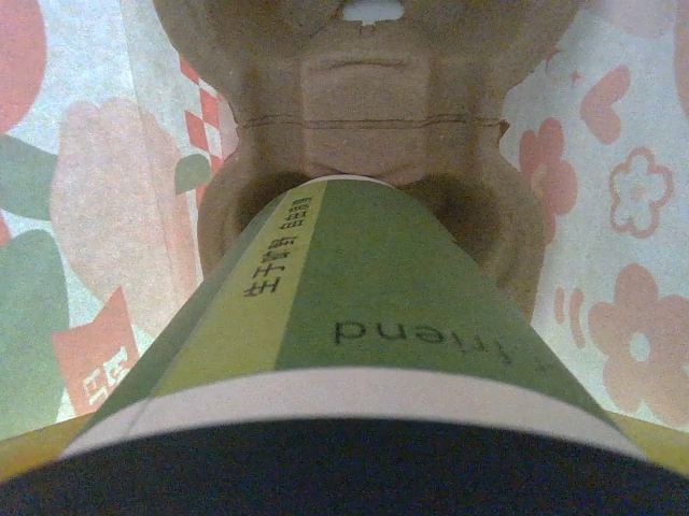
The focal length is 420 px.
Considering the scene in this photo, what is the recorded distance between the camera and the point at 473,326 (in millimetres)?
66

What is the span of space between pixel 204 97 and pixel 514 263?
138 millimetres

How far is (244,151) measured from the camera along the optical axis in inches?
6.00

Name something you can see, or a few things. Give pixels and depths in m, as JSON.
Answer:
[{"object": "moulded pulp cup carrier", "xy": [366, 118], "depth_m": 0.150}, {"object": "takeout coffee", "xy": [398, 290], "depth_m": 0.073}]

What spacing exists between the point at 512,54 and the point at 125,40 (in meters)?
0.14

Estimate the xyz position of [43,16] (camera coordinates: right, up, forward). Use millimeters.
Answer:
(-107, 88, 152)

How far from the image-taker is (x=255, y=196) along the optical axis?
0.528ft

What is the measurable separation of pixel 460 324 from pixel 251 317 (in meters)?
0.03

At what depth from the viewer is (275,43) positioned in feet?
0.47

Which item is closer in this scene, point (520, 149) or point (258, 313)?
point (258, 313)

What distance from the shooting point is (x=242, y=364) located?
0.06 meters

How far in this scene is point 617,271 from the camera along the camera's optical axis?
17.1 centimetres

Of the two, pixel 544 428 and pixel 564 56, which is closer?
pixel 544 428

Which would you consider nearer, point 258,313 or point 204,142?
point 258,313

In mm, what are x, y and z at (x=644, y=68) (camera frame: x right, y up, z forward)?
(103, 65, 142)

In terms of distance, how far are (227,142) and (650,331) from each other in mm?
194

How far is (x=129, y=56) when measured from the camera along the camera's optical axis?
0.15 metres

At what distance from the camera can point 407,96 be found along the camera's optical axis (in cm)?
14.7
